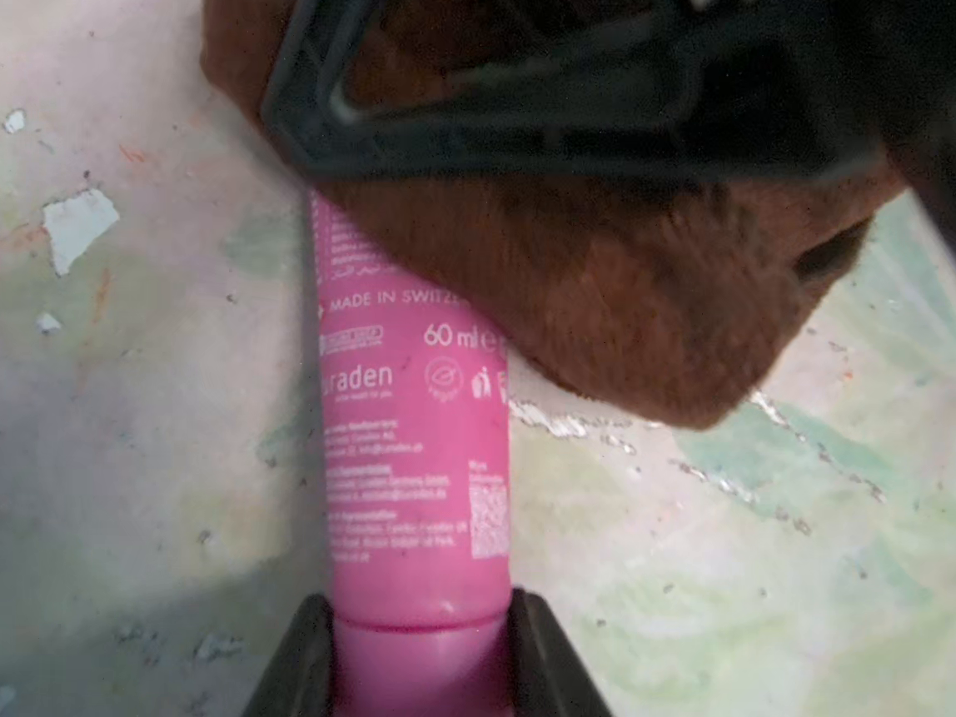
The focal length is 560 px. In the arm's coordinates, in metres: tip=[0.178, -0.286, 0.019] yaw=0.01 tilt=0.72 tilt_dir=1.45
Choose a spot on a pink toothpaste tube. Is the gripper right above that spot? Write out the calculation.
Pink toothpaste tube: pixel (415, 442)
Spot straight below the gripper: (423, 598)
Offset right in the picture ~ -0.004 m
Offset up in the picture ~ 0.024 m
Picture right, in the arm's axes = (cos(yaw), sin(yaw)) = (cos(0.01), sin(0.01)) = (1.000, 0.010)
Picture up, in the arm's axes = (-sin(yaw), cos(yaw)) = (-0.010, 1.000)
Move = offset right * picture right + offset up * picture up = -0.004 * (1.000, 0.010) + 0.024 * (-0.010, 1.000) = (-0.004, 0.024) m
Goal = tip + move = (0.178, -0.286) + (-0.004, 0.024) = (0.174, -0.262) m
Length of the move = sqrt((-0.004)**2 + 0.024**2) = 0.024 m
Lined up (within 0.02 m)? 0.024 >= 0.02, so no
